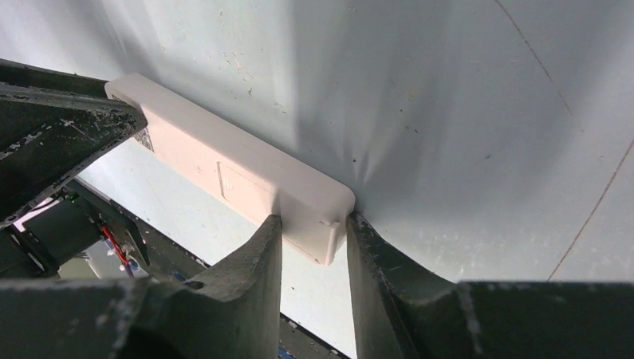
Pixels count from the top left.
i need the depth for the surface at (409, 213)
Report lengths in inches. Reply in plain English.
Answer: The camera sees the surface at (409, 213) at a depth of 4.9 in.
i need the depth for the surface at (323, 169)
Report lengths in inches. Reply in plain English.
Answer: The camera sees the surface at (323, 169) at a depth of 5.4 in.
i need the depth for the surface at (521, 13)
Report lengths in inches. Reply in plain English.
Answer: The camera sees the surface at (521, 13) at a depth of 2.8 in.
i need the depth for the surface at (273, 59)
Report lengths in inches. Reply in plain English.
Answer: The camera sees the surface at (273, 59) at a depth of 4.8 in.
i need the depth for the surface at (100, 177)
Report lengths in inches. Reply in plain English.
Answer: The camera sees the surface at (100, 177) at a depth of 13.7 in.
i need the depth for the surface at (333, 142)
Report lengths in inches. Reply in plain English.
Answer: The camera sees the surface at (333, 142) at a depth of 5.0 in.
